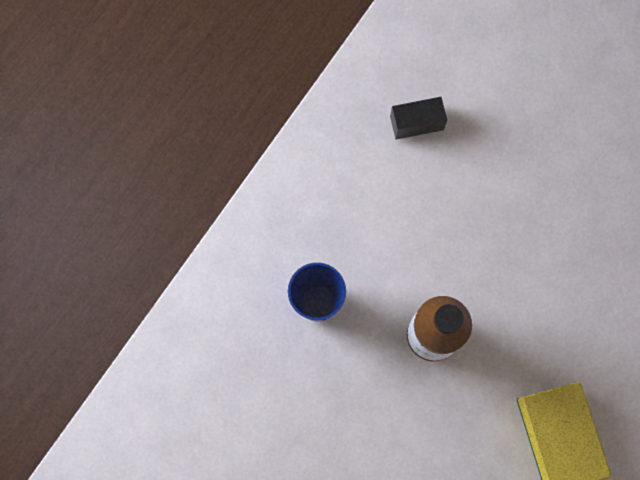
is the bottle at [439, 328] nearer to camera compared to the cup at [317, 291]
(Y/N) Y
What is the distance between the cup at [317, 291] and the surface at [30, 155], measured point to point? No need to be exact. 0.99 m
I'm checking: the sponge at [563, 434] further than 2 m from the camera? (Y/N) N
